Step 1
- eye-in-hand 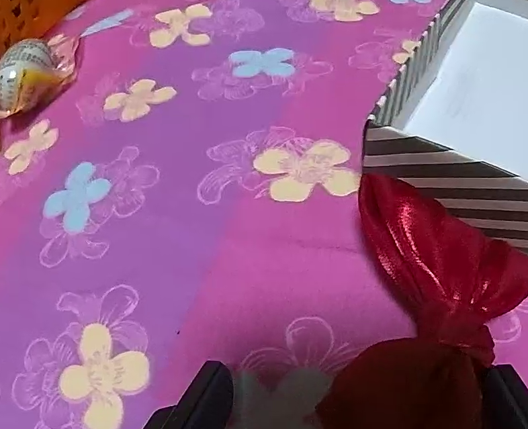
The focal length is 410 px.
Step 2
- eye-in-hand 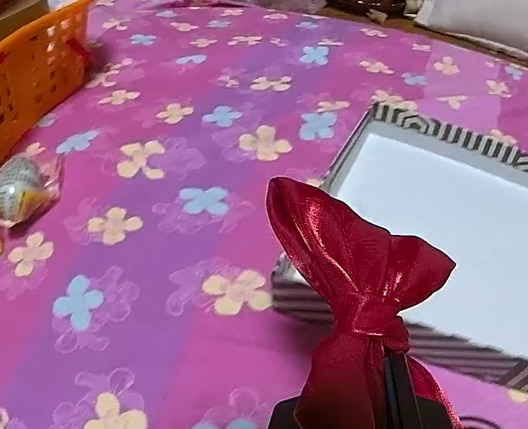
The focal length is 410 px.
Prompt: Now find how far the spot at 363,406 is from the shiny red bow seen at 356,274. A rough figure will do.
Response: approximately 5 cm

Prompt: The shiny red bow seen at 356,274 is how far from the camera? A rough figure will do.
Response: approximately 12 cm

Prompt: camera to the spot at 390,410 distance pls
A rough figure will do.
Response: approximately 8 cm

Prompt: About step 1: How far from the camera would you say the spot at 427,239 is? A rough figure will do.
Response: approximately 12 cm

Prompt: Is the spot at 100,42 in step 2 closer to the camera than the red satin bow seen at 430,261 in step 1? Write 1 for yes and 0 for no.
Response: 0

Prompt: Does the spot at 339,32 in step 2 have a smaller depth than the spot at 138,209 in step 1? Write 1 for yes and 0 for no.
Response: 0

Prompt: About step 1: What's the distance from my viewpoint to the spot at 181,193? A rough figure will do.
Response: approximately 18 cm

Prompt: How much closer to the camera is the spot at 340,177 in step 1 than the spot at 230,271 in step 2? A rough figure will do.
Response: 11 cm

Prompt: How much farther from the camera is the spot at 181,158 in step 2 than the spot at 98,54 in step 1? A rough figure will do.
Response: 9 cm

